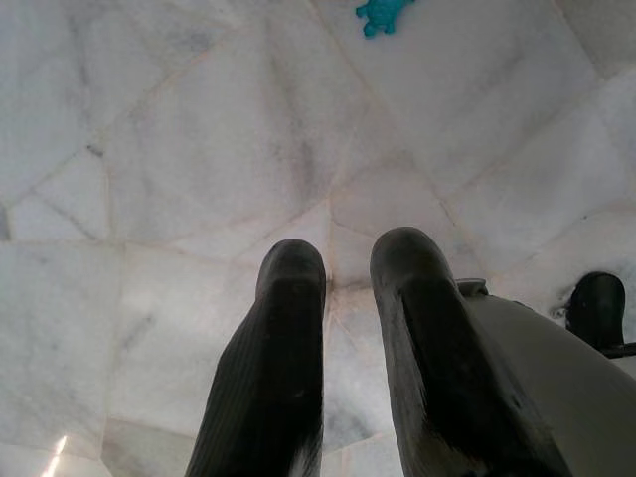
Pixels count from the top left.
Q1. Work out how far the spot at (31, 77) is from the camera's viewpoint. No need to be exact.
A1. About 27 inches.

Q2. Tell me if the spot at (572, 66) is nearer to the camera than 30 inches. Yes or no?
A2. Yes.

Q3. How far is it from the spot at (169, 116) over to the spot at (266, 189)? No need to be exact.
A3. About 8 inches.

